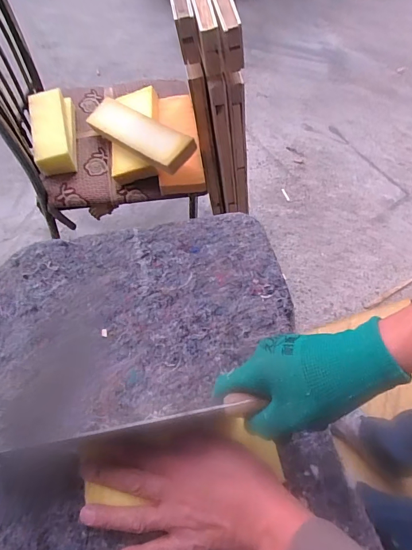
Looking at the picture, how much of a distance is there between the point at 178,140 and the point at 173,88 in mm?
412

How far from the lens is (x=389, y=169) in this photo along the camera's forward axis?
154.6 centimetres

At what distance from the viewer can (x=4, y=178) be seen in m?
1.417

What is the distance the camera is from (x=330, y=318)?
1213 mm

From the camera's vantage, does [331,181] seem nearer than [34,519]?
No

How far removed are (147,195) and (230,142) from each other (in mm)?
224

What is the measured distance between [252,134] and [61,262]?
52.10 inches

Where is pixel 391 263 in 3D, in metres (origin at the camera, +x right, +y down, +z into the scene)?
(0.656, -0.042, 1.333)

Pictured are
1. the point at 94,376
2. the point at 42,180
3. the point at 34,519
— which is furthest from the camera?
the point at 42,180

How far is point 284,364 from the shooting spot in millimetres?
322

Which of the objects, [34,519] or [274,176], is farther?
[274,176]

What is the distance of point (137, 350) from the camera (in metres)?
0.483

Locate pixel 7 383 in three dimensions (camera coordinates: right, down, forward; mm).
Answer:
(-237, 129, 450)

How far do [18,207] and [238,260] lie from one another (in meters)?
1.144

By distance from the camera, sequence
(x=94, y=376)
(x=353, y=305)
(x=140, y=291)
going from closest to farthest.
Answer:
(x=94, y=376) → (x=140, y=291) → (x=353, y=305)

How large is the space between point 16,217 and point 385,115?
160.2 cm

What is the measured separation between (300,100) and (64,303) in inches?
67.14

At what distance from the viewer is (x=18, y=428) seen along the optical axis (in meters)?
0.424

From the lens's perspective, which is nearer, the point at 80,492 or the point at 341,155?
the point at 80,492

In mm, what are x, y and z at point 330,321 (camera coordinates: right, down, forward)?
(396, 148, 1196)

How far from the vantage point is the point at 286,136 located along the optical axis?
1.625 meters

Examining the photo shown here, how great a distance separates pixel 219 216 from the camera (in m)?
0.595

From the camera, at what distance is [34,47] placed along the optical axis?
6.272 ft
